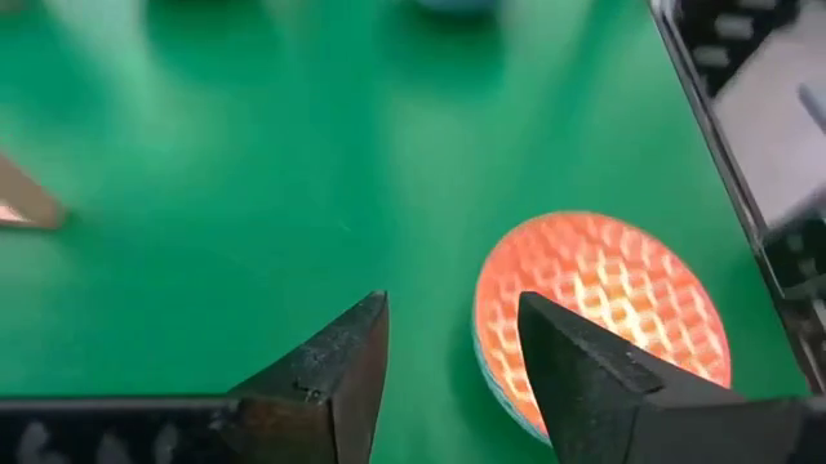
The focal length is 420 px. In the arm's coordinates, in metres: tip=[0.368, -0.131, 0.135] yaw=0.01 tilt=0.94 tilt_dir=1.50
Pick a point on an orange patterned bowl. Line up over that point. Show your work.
Orange patterned bowl: at (600, 309)
Going straight down, the gripper lands at: (411, 412)
Gap right in the picture: about 0.106 m
Gap up in the picture: about 0.051 m
Picture right, in the arm's axes = (cos(yaw), sin(yaw)) = (cos(0.01), sin(0.01)) = (1.000, 0.010)
Picture up, in the arm's axes = (-sin(yaw), cos(yaw)) = (-0.010, 1.000)
Move = gap right * picture right + gap up * picture up = 0.106 * (1.000, 0.010) + 0.051 * (-0.010, 1.000) = (0.105, 0.052) m
New position = tip + move = (0.368, -0.131) + (0.105, 0.052) = (0.473, -0.079) m
Distance to move = sqrt(0.105^2 + 0.052^2) = 0.117 m
Already lined up (within 0.02 m)? 0.117 >= 0.02, so no
